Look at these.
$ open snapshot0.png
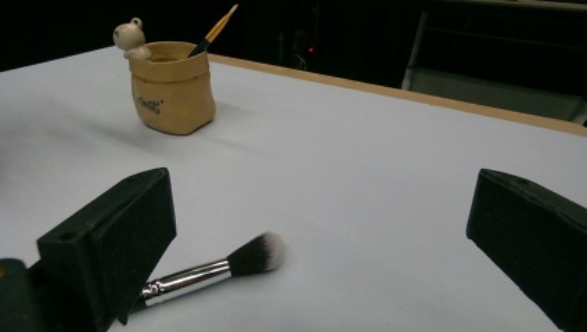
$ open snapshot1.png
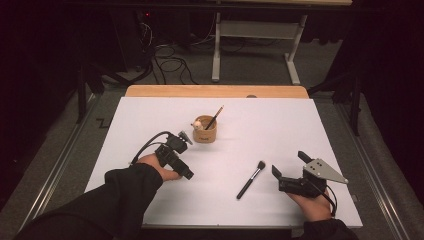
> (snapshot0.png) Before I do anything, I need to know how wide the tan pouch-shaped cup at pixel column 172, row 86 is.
79 mm
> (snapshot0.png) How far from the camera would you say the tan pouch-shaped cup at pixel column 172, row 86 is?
281 mm
